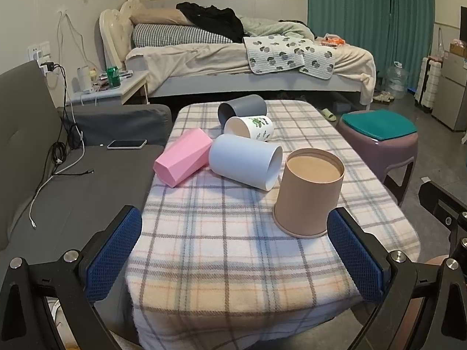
After exchanging the positions of the pink faceted cup @ [183, 160] and the tan cup @ [306, 193], would the camera see the tan cup @ [306, 193] as the nearer of the two?

no

A person stands opposite the camera, facing it. Is 'reach left from the pink faceted cup @ [183, 160]' the right advice for getting the tan cup @ [306, 193]?

yes

Would the grey cup @ [242, 109] need a longer hook than the tan cup @ [306, 193] to pull it in to the camera?

yes

